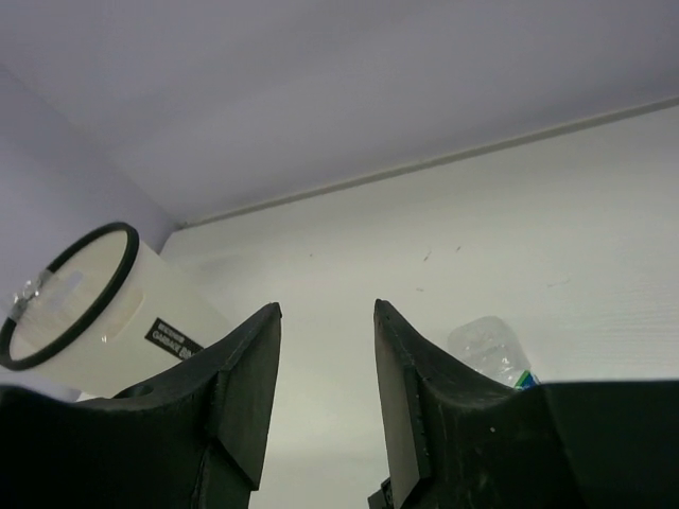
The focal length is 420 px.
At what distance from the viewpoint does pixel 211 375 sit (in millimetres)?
83

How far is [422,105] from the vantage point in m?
0.640

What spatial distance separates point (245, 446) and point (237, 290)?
65.3 centimetres

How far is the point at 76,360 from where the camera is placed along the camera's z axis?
417mm

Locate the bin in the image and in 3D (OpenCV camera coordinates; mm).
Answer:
(96, 329), at (-242, 71, 410)

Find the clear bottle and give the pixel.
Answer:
(488, 345)

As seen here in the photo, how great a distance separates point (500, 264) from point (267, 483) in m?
0.372

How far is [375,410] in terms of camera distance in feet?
1.527

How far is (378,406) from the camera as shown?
1.531ft

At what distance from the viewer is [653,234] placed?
0.436 meters

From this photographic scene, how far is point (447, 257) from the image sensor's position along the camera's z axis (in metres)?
0.551

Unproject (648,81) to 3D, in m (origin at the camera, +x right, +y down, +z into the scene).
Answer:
(0.399, -0.230, 0.539)

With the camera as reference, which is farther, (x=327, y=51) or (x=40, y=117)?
(x=40, y=117)

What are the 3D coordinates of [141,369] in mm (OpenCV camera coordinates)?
(-221, 124, 461)

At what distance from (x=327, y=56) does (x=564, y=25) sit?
314 millimetres

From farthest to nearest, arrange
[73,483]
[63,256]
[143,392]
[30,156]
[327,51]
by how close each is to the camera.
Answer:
[30,156], [327,51], [63,256], [143,392], [73,483]

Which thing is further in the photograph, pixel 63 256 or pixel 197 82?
pixel 197 82

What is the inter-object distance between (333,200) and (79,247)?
1.316 feet

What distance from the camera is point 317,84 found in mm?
651
